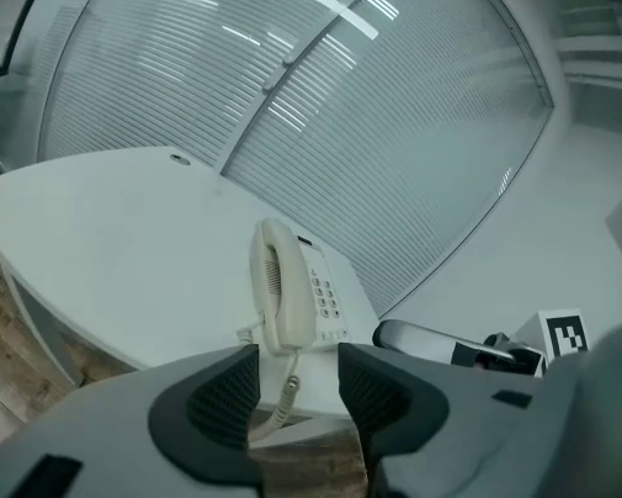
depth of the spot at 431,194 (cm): 71
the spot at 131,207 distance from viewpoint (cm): 21
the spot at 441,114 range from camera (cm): 56
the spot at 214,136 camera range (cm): 51
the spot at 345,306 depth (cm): 44
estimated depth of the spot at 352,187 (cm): 67
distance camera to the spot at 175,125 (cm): 47
